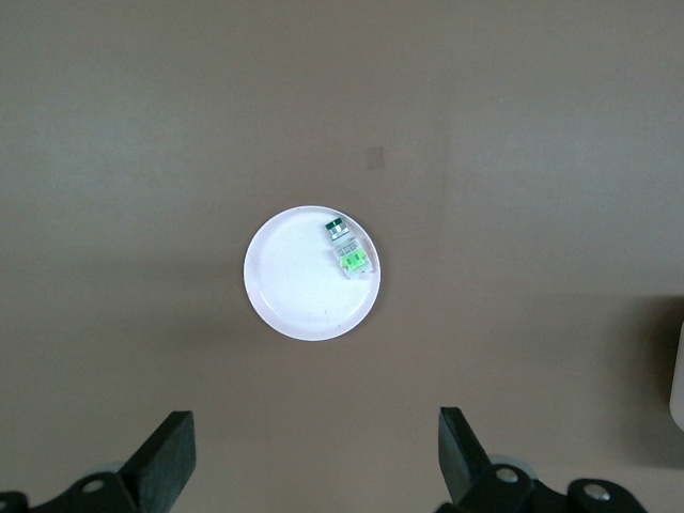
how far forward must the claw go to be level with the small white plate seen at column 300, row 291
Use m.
0.416

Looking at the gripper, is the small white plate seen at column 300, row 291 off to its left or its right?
left

